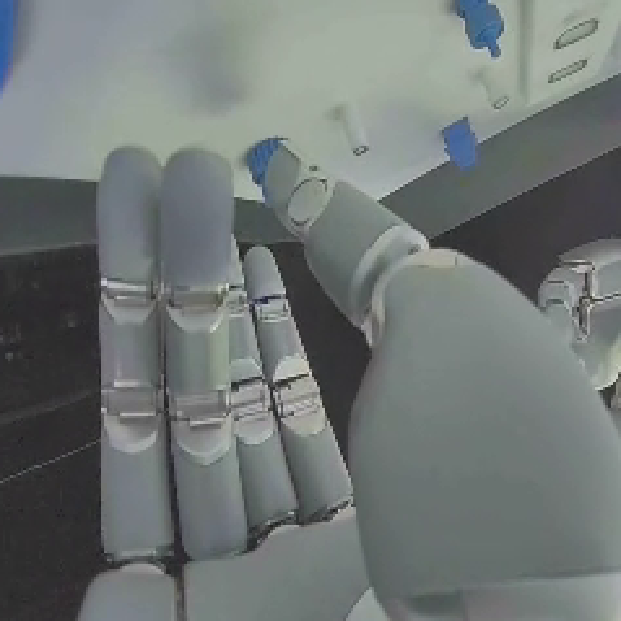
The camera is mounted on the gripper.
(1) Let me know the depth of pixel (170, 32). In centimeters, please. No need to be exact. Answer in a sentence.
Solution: From where the picture was taken, pixel (170, 32) is about 8 centimeters away.
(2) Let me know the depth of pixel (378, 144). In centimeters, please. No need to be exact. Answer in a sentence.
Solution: From where the picture was taken, pixel (378, 144) is about 20 centimeters away.
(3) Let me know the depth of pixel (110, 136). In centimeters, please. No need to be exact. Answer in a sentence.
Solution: From where the picture was taken, pixel (110, 136) is about 11 centimeters away.
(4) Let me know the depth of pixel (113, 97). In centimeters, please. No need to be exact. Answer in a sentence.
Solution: From where the picture was taken, pixel (113, 97) is about 10 centimeters away.
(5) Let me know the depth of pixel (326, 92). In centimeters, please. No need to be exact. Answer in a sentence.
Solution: From where the picture was taken, pixel (326, 92) is about 14 centimeters away.
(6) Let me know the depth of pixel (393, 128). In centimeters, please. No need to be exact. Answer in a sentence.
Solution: From where the picture was taken, pixel (393, 128) is about 19 centimeters away.
